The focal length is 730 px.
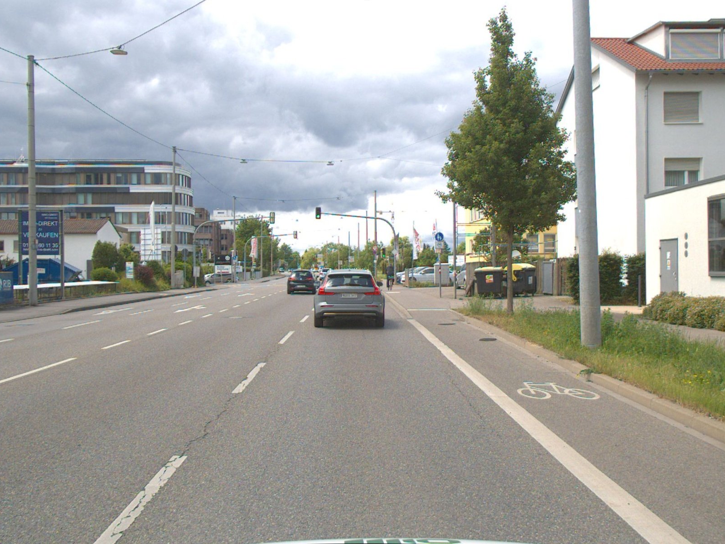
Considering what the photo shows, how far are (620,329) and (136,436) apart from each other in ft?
35.0

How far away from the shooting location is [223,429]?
22.5 ft

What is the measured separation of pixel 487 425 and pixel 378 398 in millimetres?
1639

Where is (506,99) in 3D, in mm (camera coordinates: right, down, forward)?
(4216, -4807, 21362)

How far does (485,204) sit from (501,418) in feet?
50.1

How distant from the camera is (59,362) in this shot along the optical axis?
37.9 ft

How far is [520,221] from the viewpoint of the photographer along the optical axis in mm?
21404

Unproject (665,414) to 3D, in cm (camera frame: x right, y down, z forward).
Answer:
(325, 145, 784)

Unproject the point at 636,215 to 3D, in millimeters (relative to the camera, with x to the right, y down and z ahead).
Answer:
(11739, -2322, 31302)

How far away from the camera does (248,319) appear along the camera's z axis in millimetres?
21476

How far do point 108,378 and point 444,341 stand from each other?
7346mm

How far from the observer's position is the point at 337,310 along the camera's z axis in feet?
58.7

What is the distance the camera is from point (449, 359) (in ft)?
40.4

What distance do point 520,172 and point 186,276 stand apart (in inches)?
1788

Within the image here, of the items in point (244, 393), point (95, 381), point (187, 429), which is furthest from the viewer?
point (95, 381)

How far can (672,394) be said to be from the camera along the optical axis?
8245mm

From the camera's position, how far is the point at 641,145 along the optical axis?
30.6m

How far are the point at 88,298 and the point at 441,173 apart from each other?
2278 centimetres

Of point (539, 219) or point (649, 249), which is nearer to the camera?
point (539, 219)

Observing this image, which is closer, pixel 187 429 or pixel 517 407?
pixel 187 429

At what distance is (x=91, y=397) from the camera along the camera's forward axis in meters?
8.27

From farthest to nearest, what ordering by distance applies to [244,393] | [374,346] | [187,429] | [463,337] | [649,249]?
[649,249]
[463,337]
[374,346]
[244,393]
[187,429]
